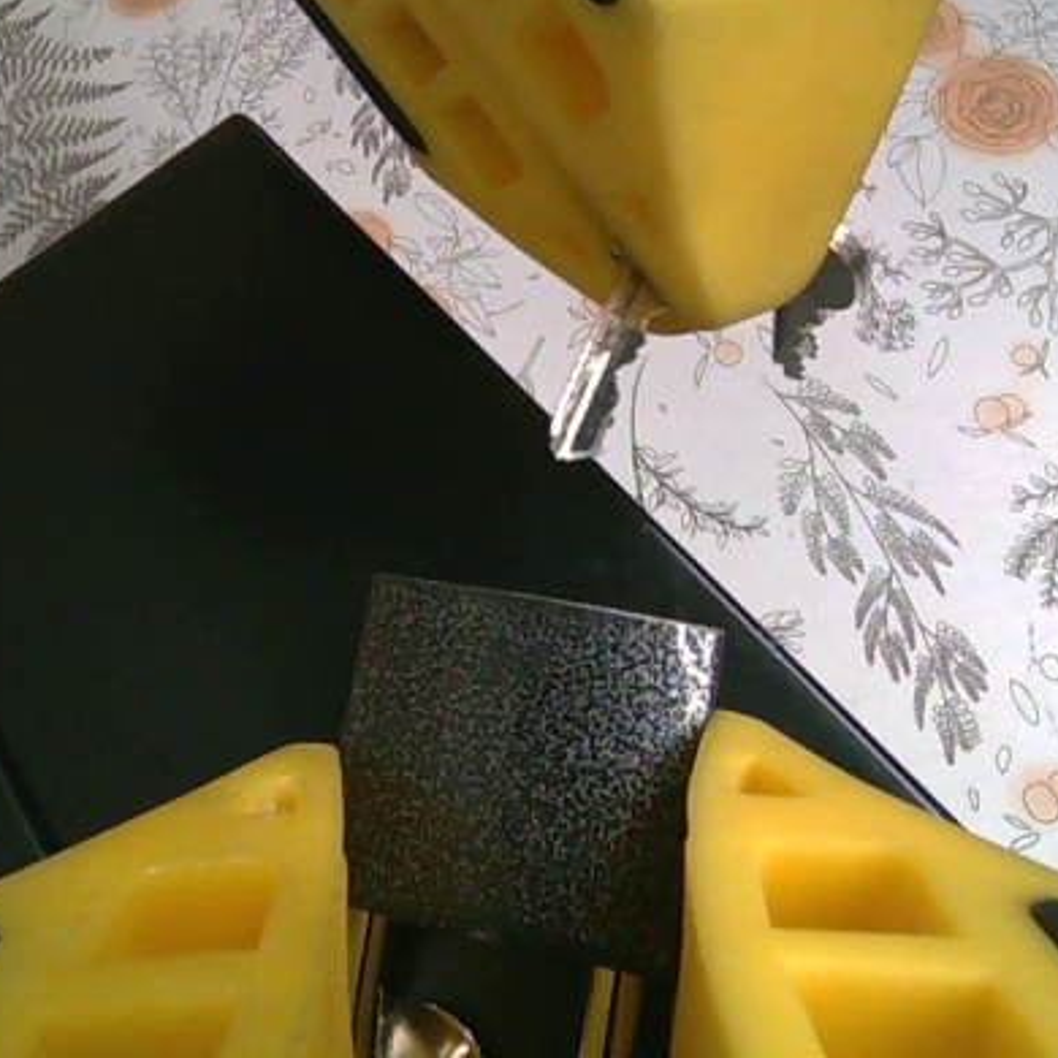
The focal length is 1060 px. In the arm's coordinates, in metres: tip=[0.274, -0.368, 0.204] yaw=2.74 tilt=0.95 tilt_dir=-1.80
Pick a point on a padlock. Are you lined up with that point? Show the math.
Padlock: pixel (535, 763)
Spot straight below the gripper: (509, 795)
Gap right in the picture ≈ 0.004 m
Gap up in the picture ≈ 0.001 m
Picture right, in the arm's axes = (cos(yaw), sin(yaw)) = (cos(2.74), sin(2.74)) = (-0.920, 0.391)
Picture up, in the arm's axes = (-sin(yaw), cos(yaw)) = (-0.391, -0.920)
Move = gap right × picture right + gap up × picture up = 0.004 × (-0.920, 0.391) + 0.001 × (-0.391, -0.920) = (-0.004, 0.001) m
New position = tip + move = (0.274, -0.368) + (-0.004, 0.001) = (0.270, -0.367) m
Distance to move = √((-0.004)² + 0.001²) = 0.004 m
Lined up (within 0.02 m)? 0.004 < 0.02, so yes
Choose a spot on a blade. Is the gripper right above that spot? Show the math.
Blade: pixel (595, 367)
Spot straight below the gripper: (509, 795)
Gap right in the picture ≈ 0.012 m
Gap up in the picture ≈ 0.034 m
Picture right, in the arm's axes = (cos(yaw), sin(yaw)) = (cos(2.74), sin(2.74)) = (-0.920, 0.391)
Picture up, in the arm's axes = (-sin(yaw), cos(yaw)) = (-0.391, -0.920)
Move = gap right × picture right + gap up × picture up = 0.012 × (-0.920, 0.391) + 0.034 × (-0.391, -0.920) = (-0.024, -0.027) m
New position = tip + move = (0.274, -0.368) + (-0.024, -0.027) = (0.250, -0.395) m
Distance to move = √((-0.024)² + (-0.027)²) = 0.036 m
Lined up (within 0.02 m)? 0.036 ≥ 0.02, so no
